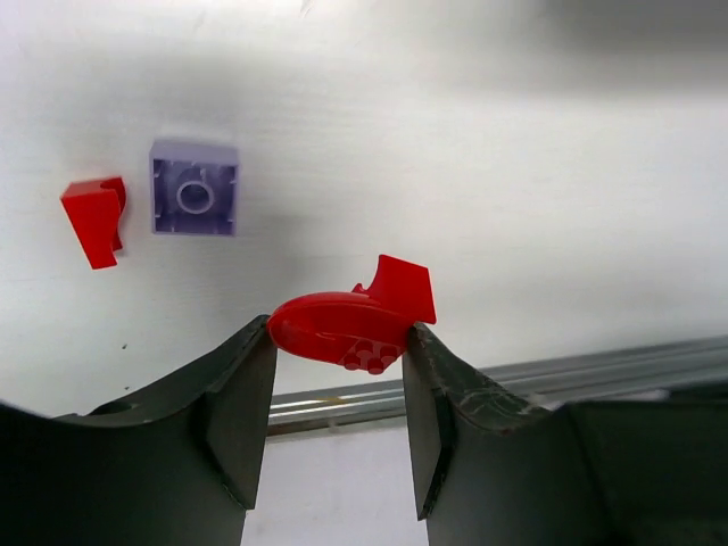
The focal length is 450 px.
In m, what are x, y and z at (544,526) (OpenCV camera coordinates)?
(0.019, 0.026, 0.045)

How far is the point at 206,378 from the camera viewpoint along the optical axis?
0.091m

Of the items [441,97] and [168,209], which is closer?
[168,209]

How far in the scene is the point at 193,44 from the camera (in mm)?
164

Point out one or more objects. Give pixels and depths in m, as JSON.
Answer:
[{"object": "small red lego", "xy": [93, 216], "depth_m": 0.173}, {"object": "purple lego", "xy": [195, 188], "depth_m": 0.173}]

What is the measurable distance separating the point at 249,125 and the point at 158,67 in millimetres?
39

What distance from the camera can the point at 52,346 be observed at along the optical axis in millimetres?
213

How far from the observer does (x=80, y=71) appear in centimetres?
15.9

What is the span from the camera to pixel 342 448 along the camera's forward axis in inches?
12.05

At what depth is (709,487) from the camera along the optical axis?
3.0 centimetres

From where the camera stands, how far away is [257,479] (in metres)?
0.120

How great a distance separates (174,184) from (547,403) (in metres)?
0.313

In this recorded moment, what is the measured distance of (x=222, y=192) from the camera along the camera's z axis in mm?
176

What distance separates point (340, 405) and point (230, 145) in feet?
0.591

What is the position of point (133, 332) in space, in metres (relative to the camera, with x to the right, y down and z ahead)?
(-0.110, 0.028, 0.221)

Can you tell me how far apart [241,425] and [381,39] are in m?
0.157

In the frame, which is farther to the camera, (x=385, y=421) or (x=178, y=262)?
(x=385, y=421)

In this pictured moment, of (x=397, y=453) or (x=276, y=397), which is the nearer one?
(x=276, y=397)
